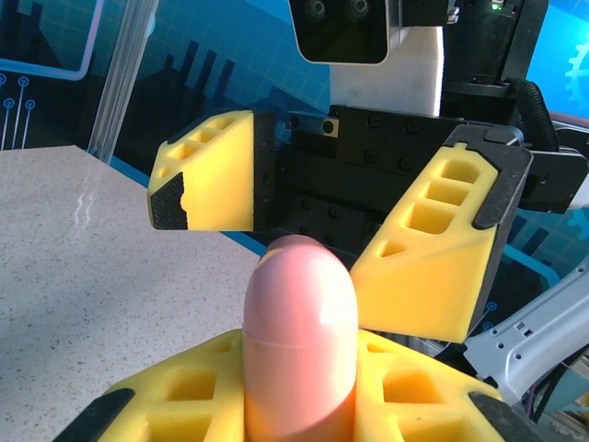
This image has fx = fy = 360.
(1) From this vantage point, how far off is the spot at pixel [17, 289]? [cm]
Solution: 39.4 centimeters
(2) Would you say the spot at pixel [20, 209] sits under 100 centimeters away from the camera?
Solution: yes
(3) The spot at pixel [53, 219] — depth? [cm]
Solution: 52.2 centimeters
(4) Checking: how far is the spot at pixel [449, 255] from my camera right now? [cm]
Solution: 8.4 centimeters
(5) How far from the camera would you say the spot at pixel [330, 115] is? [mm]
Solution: 170 millimeters
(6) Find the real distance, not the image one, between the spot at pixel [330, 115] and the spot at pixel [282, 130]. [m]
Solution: 0.557 meters
